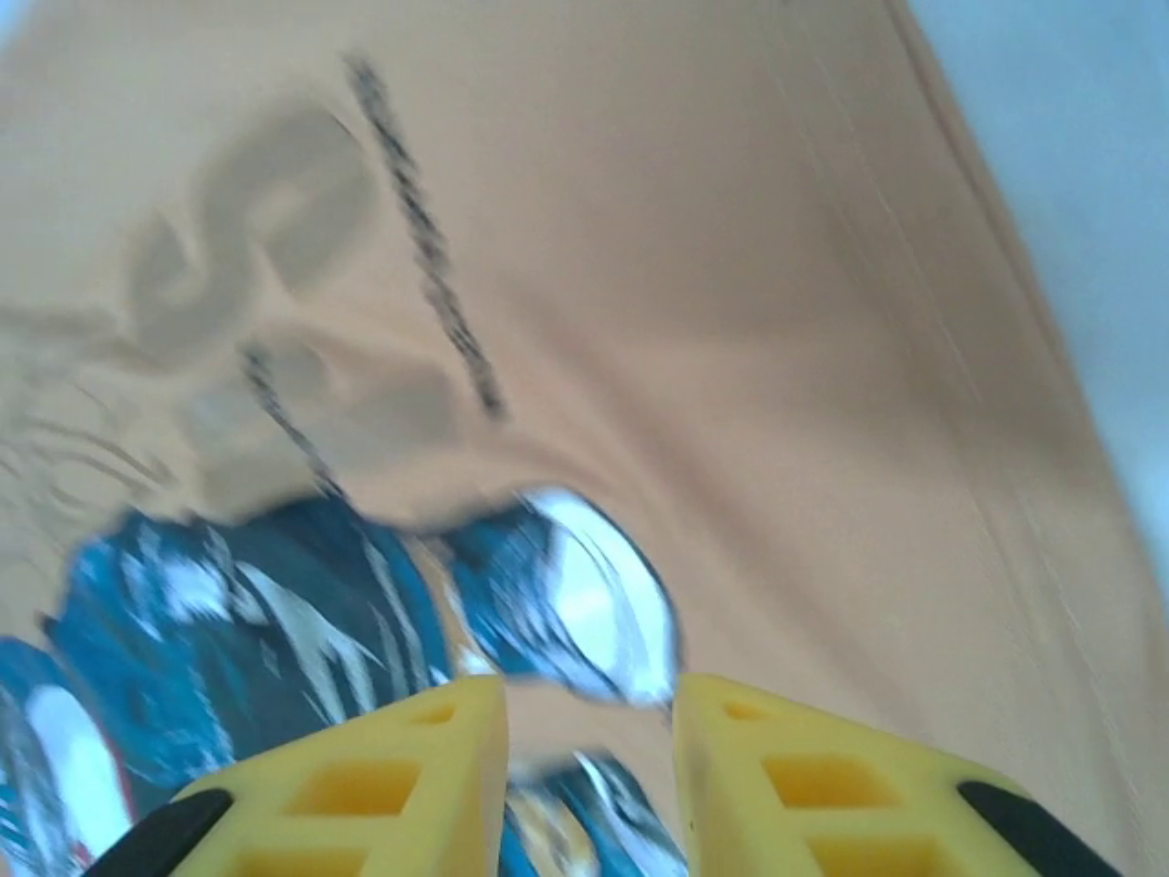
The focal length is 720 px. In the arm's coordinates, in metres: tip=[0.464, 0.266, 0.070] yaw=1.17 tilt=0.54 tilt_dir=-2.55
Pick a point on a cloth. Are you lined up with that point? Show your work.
Cloth: at (676, 264)
Where the gripper would land: (710, 578)
Error right in the picture ≈ -0.006 m
Error up in the picture ≈ 0.060 m
Picture right, in the arm's axes = (cos(yaw), sin(yaw)) = (cos(1.17), sin(1.17)) = (0.390, 0.921)
Picture up, in the arm's axes = (-sin(yaw), cos(yaw)) = (-0.921, 0.390)
Move = error right × picture right + error up × picture up = -0.006 × (0.390, 0.921) + 0.060 × (-0.921, 0.390) = (-0.058, 0.018) m
Target = tip + move = (0.464, 0.266) + (-0.058, 0.018) = (0.406, 0.284) m
Length of the move = √((-0.058)² + 0.018²) = 0.061 m
Lined up (within 0.02 m)? 0.061 ≥ 0.02, so no
